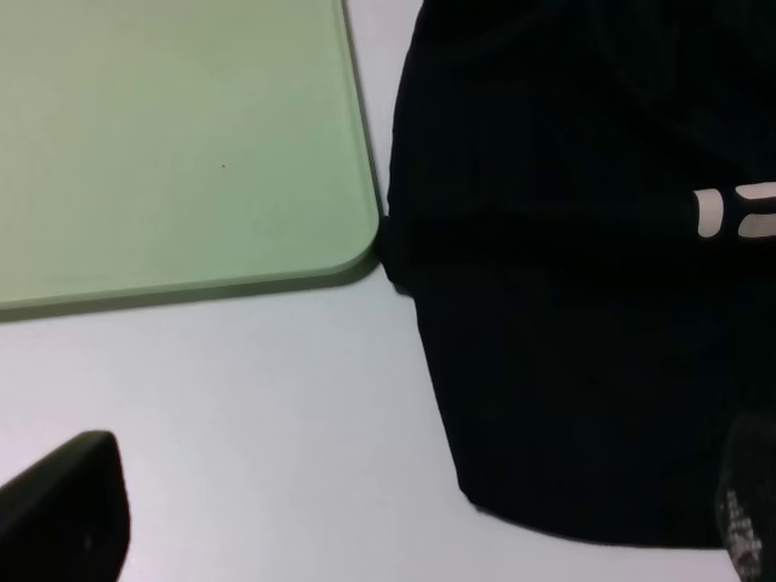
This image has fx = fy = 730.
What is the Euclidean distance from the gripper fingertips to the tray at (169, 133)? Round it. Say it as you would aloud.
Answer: thirty-eight centimetres
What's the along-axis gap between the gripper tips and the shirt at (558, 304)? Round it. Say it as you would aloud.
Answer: twenty-seven centimetres
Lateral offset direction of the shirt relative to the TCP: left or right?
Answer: right
